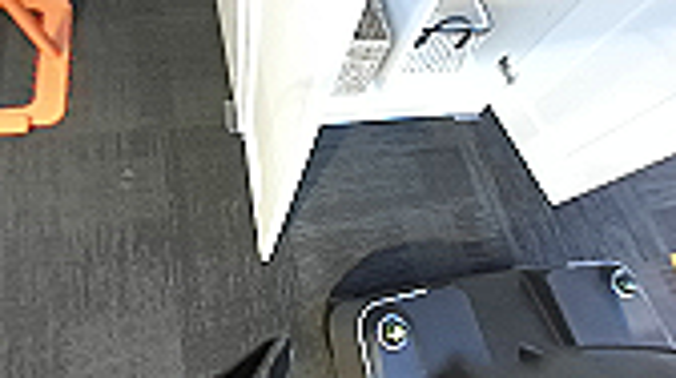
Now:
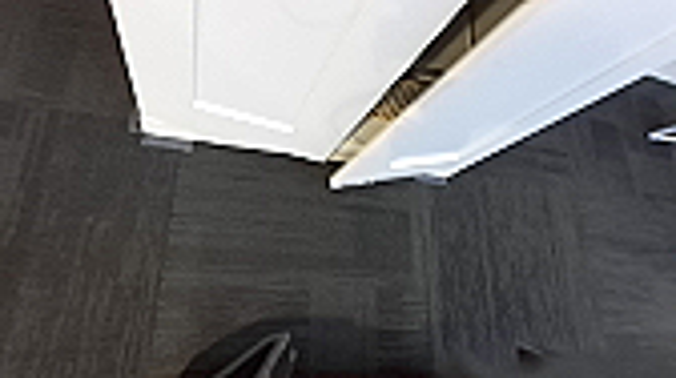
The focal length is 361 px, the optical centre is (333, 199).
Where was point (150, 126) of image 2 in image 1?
[246, 123]
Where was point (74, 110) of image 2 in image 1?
[186, 126]
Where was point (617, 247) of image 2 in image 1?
hidden
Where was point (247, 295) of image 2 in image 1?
[355, 235]
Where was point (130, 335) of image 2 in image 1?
[282, 281]
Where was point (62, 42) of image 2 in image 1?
[159, 77]
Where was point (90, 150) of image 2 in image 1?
[207, 153]
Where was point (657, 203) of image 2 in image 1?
hidden
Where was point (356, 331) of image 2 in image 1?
[446, 247]
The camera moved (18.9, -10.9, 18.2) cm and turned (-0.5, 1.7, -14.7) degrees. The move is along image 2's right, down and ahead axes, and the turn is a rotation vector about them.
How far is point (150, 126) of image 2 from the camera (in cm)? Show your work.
Same point in image 1: (246, 123)
Lens distortion: small
With the camera's turn undone = (246, 123) rotated by (0.5, -1.7, 14.7) degrees = (257, 98)
Parallax in x = 257 - 150 = 107 px
Pixels from centre = 257 - 333 = -76 px
Depth = (focal length * move right - pixels from centre * move ahead) / parallax = (361 * 18.9 - (-76) * 18.2) / 107 = (6822.9 - (-1383.2)) / 107 = 8206.1 / 107 = 76.7 cm
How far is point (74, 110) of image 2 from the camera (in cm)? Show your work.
Same point in image 1: (186, 126)
Lens distortion: small
With the camera's turn undone = (186, 126) rotated by (0.5, -1.7, 14.7) degrees = (197, 85)
Parallax in x = 197 - 74 = 123 px
Pixels from centre = 197 - 333 = -136 px
Depth = (focal length * move right - pixels from centre * move ahead) / parallax = (361 * 18.9 - (-136) * 18.2) / 123 = (6822.9 - (-2475.2)) / 123 = 9298.1 / 123 = 75.6 cm
